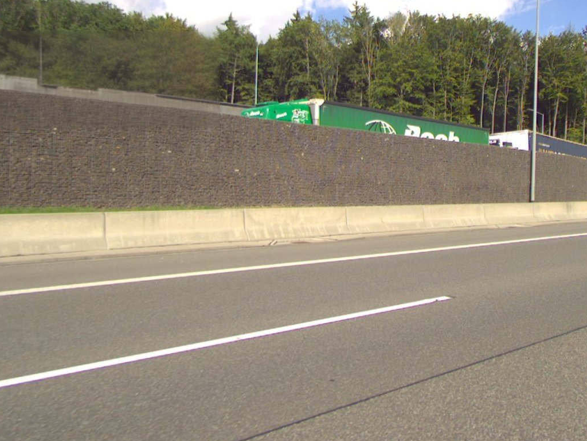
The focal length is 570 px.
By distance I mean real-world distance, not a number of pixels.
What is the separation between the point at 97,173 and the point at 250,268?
307 inches

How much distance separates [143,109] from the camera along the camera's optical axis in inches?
653

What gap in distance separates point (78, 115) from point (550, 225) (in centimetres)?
1651

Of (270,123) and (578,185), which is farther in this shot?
(578,185)

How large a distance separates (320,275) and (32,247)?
5.97 metres

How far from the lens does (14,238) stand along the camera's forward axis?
1141 centimetres

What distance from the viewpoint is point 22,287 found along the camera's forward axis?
27.2 ft

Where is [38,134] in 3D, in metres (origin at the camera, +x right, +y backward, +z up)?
(-6.60, -15.08, 2.17)

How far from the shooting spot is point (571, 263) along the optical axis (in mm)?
10806

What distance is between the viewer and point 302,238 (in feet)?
50.2

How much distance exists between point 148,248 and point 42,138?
16.9ft

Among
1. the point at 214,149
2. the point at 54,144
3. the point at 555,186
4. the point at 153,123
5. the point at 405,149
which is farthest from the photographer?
the point at 555,186

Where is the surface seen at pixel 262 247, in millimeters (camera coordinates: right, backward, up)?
(-695, -13433, -586)

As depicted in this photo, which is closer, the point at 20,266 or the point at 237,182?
the point at 20,266

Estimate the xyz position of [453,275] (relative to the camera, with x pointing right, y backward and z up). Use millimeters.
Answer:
(2602, -9168, -862)

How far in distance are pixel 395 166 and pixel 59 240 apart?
1464 cm

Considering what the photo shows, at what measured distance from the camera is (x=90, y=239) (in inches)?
482

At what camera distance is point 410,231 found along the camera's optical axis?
17176 millimetres

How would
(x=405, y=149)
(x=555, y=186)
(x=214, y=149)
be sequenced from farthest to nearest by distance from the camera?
(x=555, y=186)
(x=405, y=149)
(x=214, y=149)

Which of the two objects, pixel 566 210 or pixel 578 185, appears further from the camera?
pixel 578 185

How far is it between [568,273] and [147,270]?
23.5 feet

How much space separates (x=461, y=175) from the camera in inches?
1022

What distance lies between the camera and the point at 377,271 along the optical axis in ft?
31.8
